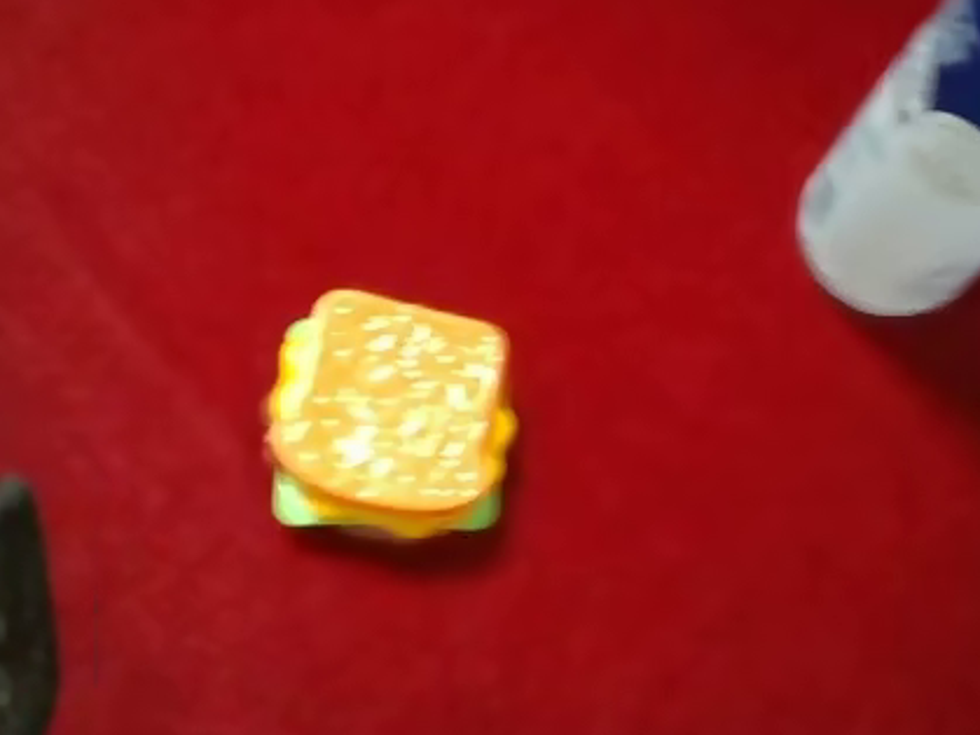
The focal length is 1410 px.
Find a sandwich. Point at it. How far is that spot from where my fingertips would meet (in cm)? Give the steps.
Where the fingertips would meet: at (592, 571), depth ≈ 12.0 cm
Sandwich: at (389, 410), depth ≈ 33.8 cm
Forward = object depth − fingertip depth = 33.8 − 12.0 = 21.8 cm
Right of the fingertips ≈ -4.0 cm
Down from the fingertips ≈ 1.8 cm
Straight-line distance = √(forward² + right² + down²) = √(21.8² + (-4.0)² + 1.8²) = 22.2 cm
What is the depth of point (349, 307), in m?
0.347
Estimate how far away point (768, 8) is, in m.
0.436
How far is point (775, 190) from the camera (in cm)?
40.9
